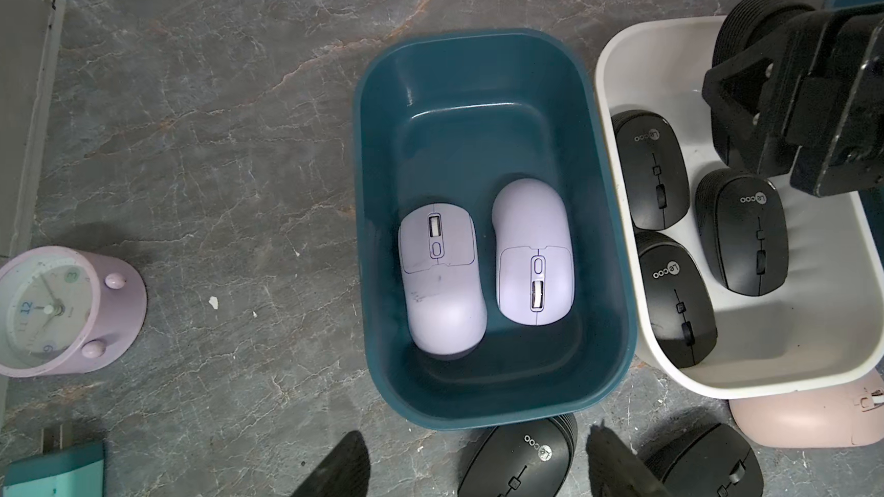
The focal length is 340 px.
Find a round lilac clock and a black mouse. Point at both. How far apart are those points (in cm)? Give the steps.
Round lilac clock: at (96, 307), depth ≈ 23.4 cm
Black mouse: at (523, 460), depth ≈ 22.6 cm
Difference across the image ≈ 30.4 cm
Depth difference = 23.4 − 22.6 = 0.8 cm
Distance = √(difference across the image² + depth difference²) = √(30.4² + 0.8²) = 30.4 cm
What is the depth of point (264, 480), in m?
0.247
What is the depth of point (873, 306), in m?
0.220
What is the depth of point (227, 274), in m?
0.276
